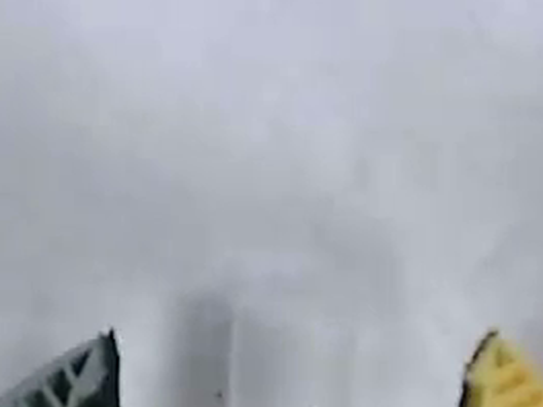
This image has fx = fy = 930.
In the real scene, point (467, 87) and point (97, 109) are separated by 59 mm, point to point.
The straight-line distance between point (513, 249) and point (387, 292) is 21 mm.
Point (278, 50) appears at a camera distance of 147 mm.
The range from the camera to point (223, 124) is 149 mm.
